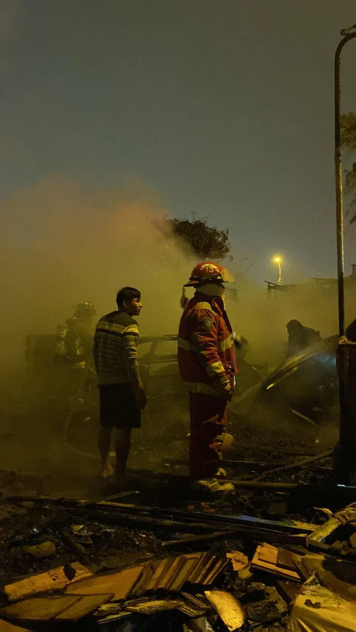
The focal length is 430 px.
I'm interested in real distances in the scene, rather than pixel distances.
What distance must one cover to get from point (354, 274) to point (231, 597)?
18.4 m

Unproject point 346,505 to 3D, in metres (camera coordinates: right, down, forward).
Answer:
(1.25, 1.40, 3.15)

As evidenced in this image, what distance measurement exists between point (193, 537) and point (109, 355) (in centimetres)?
176

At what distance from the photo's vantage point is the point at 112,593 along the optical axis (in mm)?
2135

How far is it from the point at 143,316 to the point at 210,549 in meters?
11.7

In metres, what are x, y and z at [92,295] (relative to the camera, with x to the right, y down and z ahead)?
(-3.10, -0.75, 15.39)

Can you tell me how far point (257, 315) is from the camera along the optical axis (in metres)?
15.5

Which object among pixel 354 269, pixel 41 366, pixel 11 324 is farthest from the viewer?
pixel 354 269

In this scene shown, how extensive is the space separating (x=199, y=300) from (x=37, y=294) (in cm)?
1344

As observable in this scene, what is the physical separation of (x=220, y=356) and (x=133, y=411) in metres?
0.98

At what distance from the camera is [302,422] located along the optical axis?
647 cm

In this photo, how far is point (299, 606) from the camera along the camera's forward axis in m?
1.92

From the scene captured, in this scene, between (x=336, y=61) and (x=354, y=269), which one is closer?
(x=336, y=61)

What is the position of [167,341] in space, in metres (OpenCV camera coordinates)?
(-0.21, 0.51, 8.38)

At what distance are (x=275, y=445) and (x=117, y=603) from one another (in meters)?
3.72

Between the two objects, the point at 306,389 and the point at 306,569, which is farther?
the point at 306,389

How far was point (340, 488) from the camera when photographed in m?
3.21

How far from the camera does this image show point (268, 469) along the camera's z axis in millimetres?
4191

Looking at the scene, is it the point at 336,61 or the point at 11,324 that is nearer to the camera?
the point at 336,61

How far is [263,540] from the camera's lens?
265 cm

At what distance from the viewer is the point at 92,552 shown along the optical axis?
112 inches

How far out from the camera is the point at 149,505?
3.49 metres

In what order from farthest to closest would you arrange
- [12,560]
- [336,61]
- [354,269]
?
[354,269], [336,61], [12,560]
